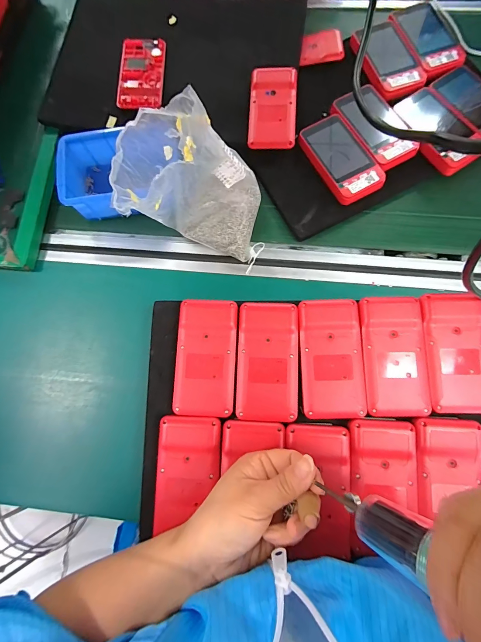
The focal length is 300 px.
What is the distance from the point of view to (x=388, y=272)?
380 mm

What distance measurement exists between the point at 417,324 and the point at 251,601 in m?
0.274

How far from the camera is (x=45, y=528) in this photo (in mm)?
1083

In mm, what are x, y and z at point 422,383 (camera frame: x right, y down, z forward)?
(183, 63, 303)

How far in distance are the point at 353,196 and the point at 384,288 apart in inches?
4.80

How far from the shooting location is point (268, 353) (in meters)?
0.310

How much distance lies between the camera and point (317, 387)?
0.302 metres

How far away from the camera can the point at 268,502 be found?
220mm

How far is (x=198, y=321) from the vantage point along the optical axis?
321 mm

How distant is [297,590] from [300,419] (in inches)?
5.87

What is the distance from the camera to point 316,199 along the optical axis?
394mm

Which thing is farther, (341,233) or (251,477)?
(341,233)

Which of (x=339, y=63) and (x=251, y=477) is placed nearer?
(x=251, y=477)

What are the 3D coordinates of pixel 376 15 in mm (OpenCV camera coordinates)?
(197, -443, 438)

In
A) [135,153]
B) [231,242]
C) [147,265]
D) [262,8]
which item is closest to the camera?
[135,153]

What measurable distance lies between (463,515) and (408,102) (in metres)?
0.488

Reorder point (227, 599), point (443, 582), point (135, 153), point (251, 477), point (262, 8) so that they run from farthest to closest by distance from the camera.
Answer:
point (262, 8)
point (135, 153)
point (251, 477)
point (227, 599)
point (443, 582)

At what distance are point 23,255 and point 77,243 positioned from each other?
6.6 centimetres

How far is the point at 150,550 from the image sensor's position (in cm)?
23.7

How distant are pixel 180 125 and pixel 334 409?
0.978 ft

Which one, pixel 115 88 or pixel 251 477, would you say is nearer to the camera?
pixel 251 477

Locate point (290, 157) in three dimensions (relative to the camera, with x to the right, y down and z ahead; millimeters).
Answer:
(67, -218, 403)

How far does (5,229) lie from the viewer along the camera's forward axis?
400 mm
